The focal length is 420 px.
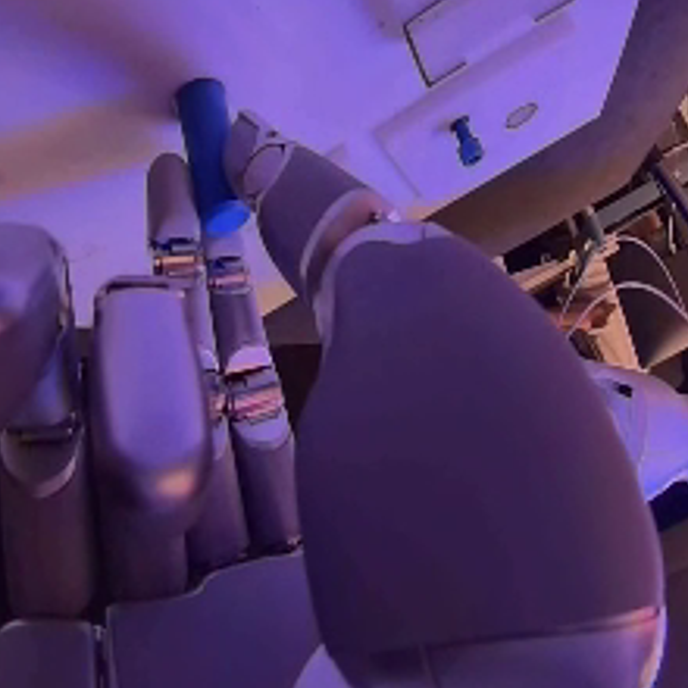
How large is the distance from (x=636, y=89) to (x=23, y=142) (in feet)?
1.362

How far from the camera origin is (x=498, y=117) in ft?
0.744

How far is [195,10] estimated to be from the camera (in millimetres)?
106

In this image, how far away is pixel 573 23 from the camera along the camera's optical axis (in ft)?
0.564

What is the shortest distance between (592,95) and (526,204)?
0.205 m

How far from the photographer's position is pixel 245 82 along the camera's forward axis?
142 millimetres

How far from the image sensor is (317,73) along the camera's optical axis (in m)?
0.153

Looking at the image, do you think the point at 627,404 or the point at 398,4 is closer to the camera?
the point at 398,4

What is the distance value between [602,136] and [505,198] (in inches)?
4.45

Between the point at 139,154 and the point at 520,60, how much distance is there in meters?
0.183

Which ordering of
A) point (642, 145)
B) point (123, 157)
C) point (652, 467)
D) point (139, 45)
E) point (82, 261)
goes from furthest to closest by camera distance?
point (642, 145) > point (652, 467) > point (82, 261) > point (123, 157) > point (139, 45)

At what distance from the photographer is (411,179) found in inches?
10.25

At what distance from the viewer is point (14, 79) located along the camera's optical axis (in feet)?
0.300

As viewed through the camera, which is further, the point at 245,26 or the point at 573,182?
the point at 573,182

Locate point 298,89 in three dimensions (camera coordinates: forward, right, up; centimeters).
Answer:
(15.7, -1.8, 8.2)

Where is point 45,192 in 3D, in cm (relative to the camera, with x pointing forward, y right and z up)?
(14.0, -12.1, 4.8)

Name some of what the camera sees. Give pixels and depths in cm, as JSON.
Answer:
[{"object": "small blue peg", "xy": [204, 142], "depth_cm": 11.7}]

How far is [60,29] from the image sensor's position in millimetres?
88
